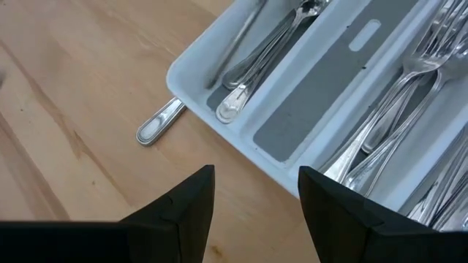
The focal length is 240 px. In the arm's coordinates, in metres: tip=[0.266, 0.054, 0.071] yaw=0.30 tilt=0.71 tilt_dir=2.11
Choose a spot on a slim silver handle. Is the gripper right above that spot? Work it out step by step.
Slim silver handle: pixel (150, 131)
Going straight down, the gripper lands at: (269, 189)
Error right in the picture ≈ -0.106 m
Error up in the picture ≈ 0.052 m
Picture right, in the arm's axes = (cos(yaw), sin(yaw)) = (cos(0.30), sin(0.30)) = (0.955, 0.296)
Picture up, in the arm's axes = (-sin(yaw), cos(yaw)) = (-0.296, 0.955)
Move = error right × picture right + error up × picture up = -0.106 × (0.955, 0.296) + 0.052 × (-0.296, 0.955) = (-0.117, 0.018) m
Goal = tip + move = (0.266, 0.054) + (-0.117, 0.018) = (0.149, 0.072) m
Length of the move = √((-0.117)² + 0.018²) = 0.118 m
Lined up (within 0.02 m)? 0.118 ≥ 0.02, so no
